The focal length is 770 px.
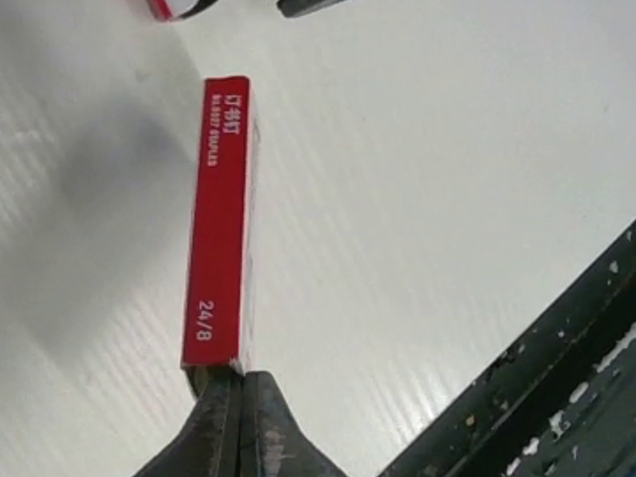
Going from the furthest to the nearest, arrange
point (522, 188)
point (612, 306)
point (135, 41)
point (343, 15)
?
1. point (612, 306)
2. point (522, 188)
3. point (343, 15)
4. point (135, 41)

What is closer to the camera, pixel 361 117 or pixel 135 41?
pixel 135 41

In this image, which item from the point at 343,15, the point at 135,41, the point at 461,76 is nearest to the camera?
the point at 135,41

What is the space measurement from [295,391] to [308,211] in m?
0.055

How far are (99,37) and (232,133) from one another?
5.5 centimetres

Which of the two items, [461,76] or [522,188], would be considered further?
[522,188]

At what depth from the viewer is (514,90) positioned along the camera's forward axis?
11.19 inches

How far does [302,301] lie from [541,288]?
0.114 metres

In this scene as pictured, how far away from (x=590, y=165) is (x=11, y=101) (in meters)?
0.227

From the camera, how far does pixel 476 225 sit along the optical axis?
27.6cm

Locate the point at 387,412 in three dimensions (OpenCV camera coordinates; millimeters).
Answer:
(23, 59, 257)

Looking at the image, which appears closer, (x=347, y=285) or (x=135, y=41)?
(x=135, y=41)

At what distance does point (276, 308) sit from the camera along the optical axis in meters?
0.226

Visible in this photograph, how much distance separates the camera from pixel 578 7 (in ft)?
0.995

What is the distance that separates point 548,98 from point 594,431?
141 millimetres

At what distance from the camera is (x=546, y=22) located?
0.960 feet

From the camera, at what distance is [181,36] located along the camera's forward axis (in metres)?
0.202

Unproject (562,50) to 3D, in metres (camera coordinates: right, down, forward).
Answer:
(0.091, -0.070, 0.299)

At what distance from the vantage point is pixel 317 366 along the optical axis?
0.777 feet

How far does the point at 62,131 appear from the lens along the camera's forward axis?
7.24 inches

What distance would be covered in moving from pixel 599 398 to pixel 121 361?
21.7 centimetres

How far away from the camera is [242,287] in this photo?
0.141m

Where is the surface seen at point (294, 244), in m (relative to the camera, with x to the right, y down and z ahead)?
(-0.008, 0.002, 0.229)
